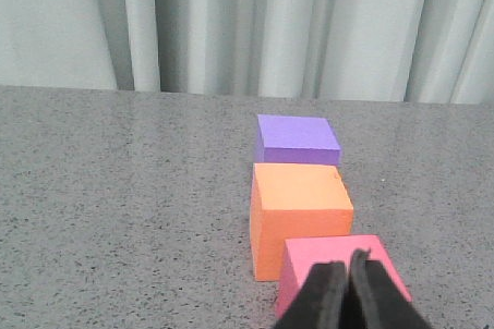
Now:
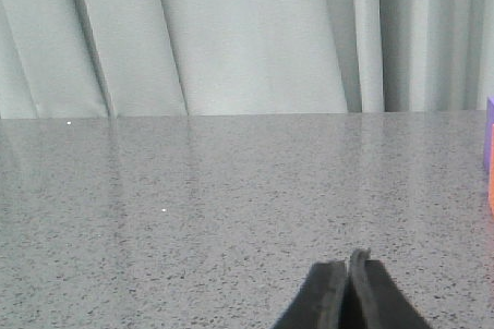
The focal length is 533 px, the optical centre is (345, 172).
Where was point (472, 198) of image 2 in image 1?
[234, 225]
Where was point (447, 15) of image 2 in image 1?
out of view
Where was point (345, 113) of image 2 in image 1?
[112, 91]
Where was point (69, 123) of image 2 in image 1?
out of view
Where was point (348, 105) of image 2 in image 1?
[118, 79]
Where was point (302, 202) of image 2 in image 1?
[48, 234]
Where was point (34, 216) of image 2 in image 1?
out of view
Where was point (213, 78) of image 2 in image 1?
out of view
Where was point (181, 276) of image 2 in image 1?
out of view
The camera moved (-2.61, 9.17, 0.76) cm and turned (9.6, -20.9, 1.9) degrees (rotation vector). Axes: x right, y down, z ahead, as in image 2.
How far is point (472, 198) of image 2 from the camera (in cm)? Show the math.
Match in image 1: (234, 225)
Lens distortion: small
Corrected for the turn = (234, 225) rotated by (-9.6, 20.9, -1.9) degrees = (434, 318)
Parallax in y = 318 - 198 = 120 px
Pixels from centre = 318 - 172 = 146 px
Depth = (focal length * move down - pixels from centre * move ahead) / parallax = (533 * 9.17 - 146 * 0.76) / 120 = (4887.61 - 110.96) / 120 = 4776.65 / 120 = 39.8 cm
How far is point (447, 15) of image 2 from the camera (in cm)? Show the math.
Match in image 1: out of view, so can't triangulate
Depth by eye ~ 64.1 cm
